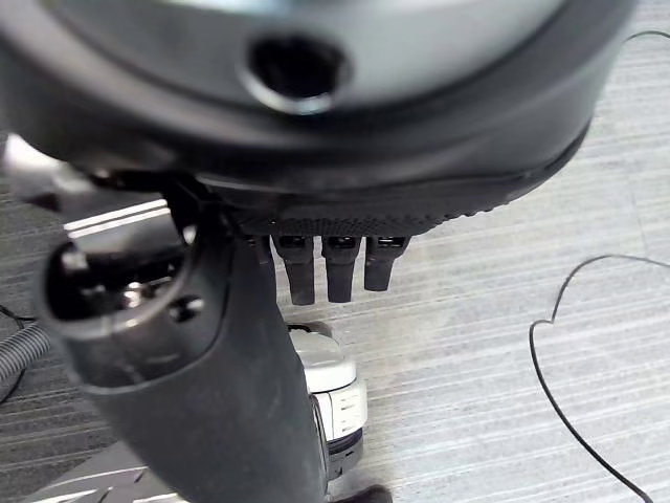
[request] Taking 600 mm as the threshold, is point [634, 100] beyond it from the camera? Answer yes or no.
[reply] yes
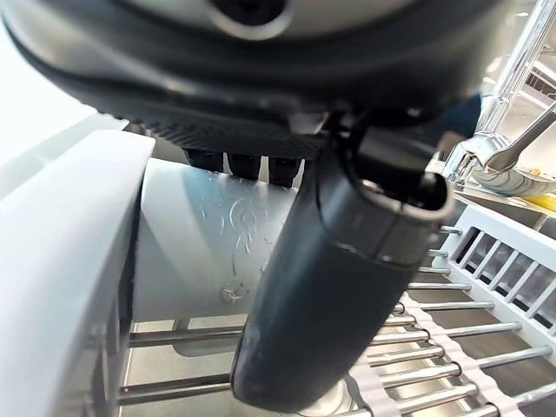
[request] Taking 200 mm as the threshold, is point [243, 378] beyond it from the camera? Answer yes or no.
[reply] no
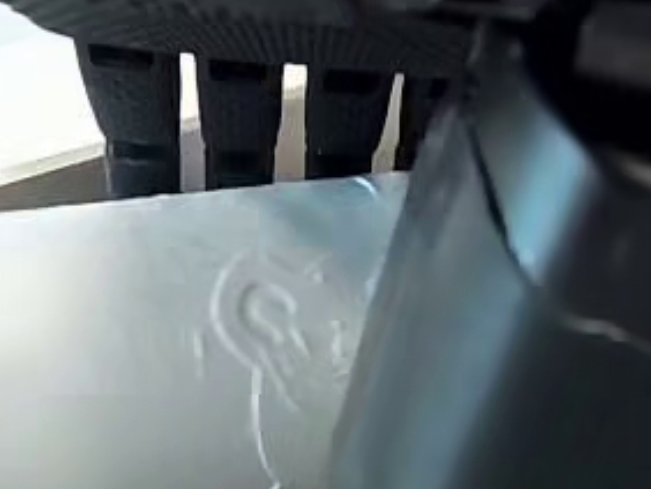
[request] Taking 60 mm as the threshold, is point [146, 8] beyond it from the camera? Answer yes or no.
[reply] yes
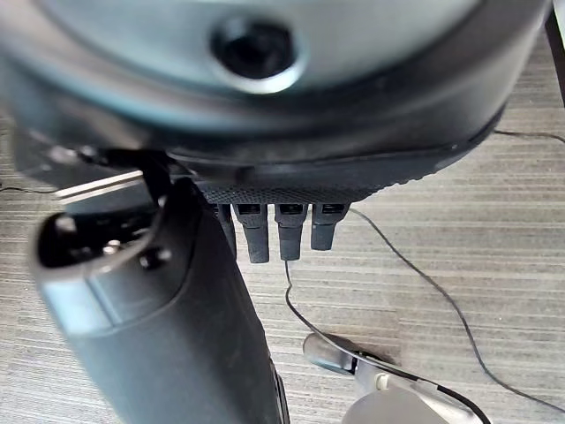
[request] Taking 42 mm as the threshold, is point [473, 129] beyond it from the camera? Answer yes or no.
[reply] yes
